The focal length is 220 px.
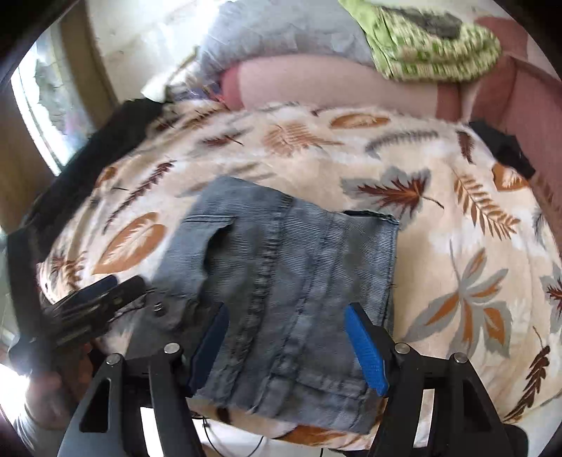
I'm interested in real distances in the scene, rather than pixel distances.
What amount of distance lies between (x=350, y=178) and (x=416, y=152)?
0.549 ft

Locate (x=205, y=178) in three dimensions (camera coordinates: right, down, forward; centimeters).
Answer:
(-13.9, -12.1, 34.9)

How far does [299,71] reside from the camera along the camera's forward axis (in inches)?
19.18

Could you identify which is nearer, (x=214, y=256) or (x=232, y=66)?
(x=214, y=256)

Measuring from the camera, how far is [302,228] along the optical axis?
0.601ft

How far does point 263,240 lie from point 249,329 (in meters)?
0.074

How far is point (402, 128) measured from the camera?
38.5 centimetres

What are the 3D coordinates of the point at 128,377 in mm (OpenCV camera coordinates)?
(-59, 49, 54)

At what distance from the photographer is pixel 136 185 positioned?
0.386m

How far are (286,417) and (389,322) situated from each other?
0.110 m

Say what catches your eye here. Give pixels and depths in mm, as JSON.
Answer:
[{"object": "pants", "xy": [281, 267], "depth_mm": 170}]

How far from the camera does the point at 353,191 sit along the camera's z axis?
0.916ft

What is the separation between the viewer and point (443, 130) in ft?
1.244

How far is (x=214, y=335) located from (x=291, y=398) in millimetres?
82

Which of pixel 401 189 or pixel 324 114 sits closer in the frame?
pixel 401 189

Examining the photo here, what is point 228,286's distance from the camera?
6.49 inches

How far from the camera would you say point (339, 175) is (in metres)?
0.301

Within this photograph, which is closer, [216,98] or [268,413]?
[268,413]
